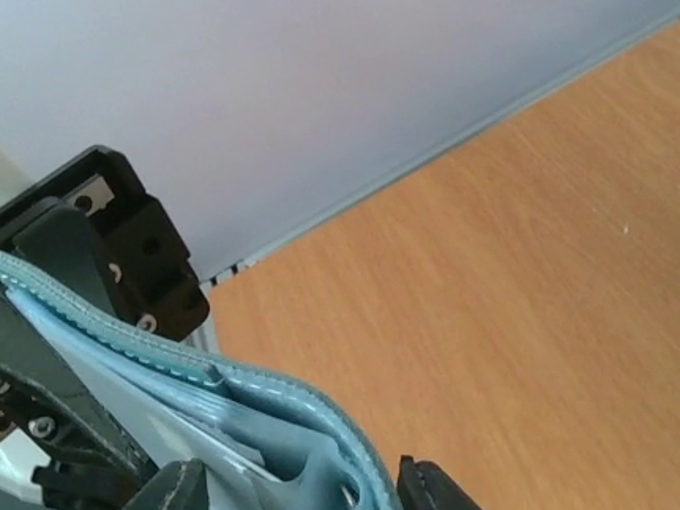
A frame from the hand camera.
For this image, determine the depth of the surface at (628, 5).
0.726 metres
Tell me which of the surface at (144, 5) and the surface at (548, 139) sits nearer to the lens.
The surface at (144, 5)
What's the camera's distance to the surface at (347, 217)?
0.696 metres
Estimate how far from the lens the surface at (584, 108) is.
0.652 metres
Please tell me the depth of the surface at (508, 187) as seen from the camera.
0.628 metres
From this vantage point, how far off is the surface at (404, 297)?
0.596 metres
